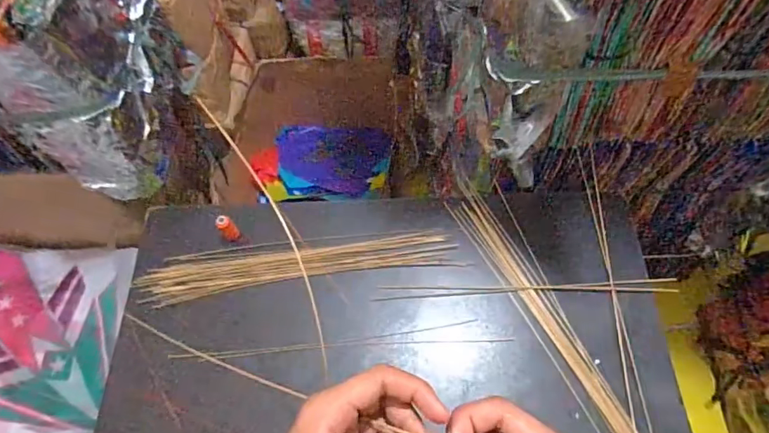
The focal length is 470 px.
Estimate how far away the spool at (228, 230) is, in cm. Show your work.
Endpoints: (218, 215), (236, 241)
Actual size ≈ 4.9 cm
Size in the image = √((236 - 218)² + (241 - 215)²) = 32 px
Distance from the camera = focal length · actual size / size in the image = 470 · 4.9 / 32 = 72.0 cm
